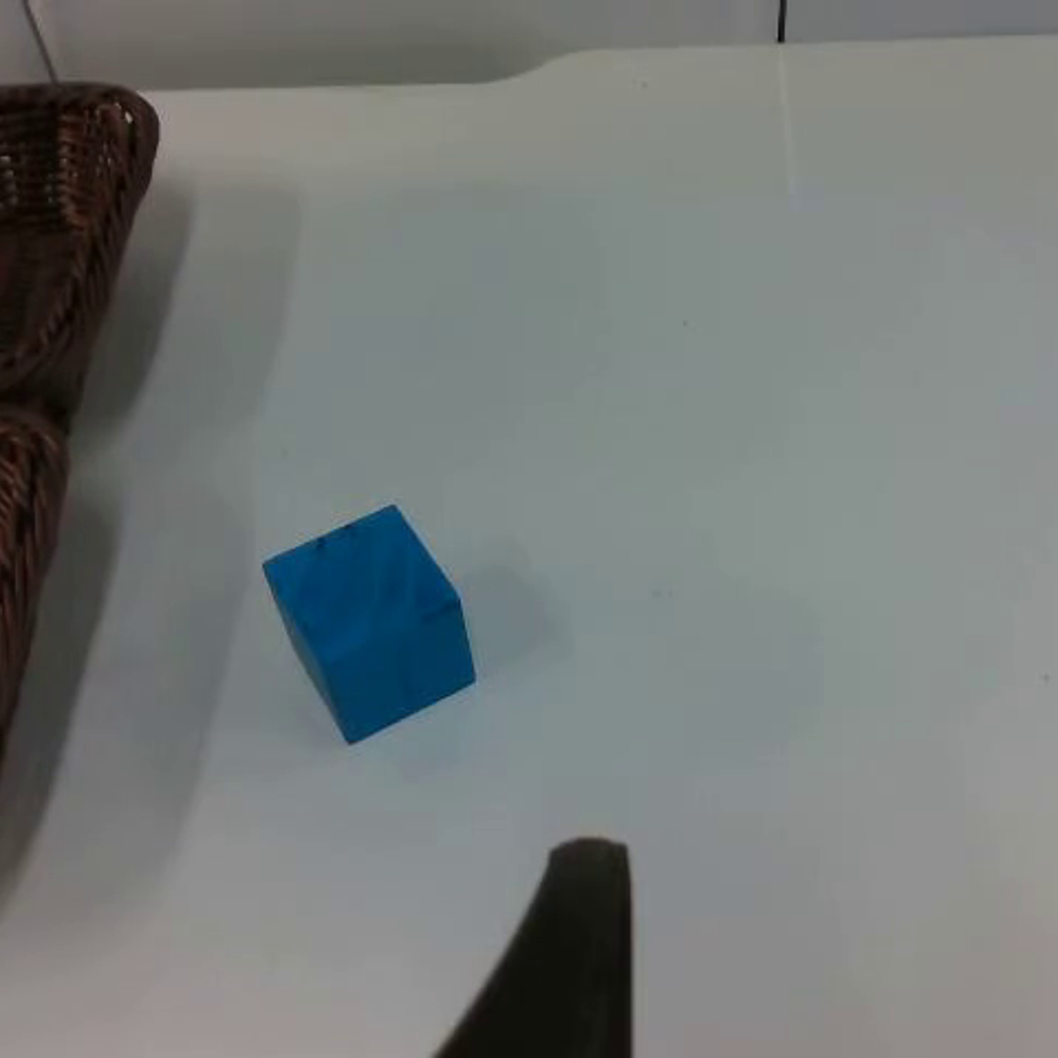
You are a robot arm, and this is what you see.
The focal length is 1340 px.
| the blue cube width | 0.052 meters. |
| the blue cube depth (from camera) | 0.423 meters. |
